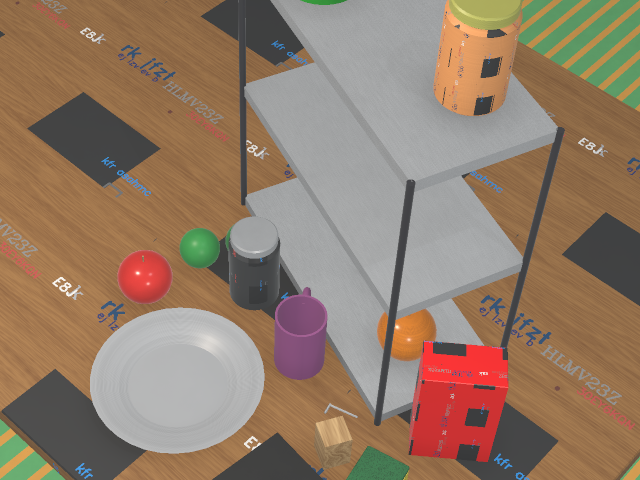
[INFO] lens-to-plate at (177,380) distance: 1.66m
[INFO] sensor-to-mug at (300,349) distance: 1.62m
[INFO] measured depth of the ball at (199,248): 1.74m
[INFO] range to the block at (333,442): 1.55m
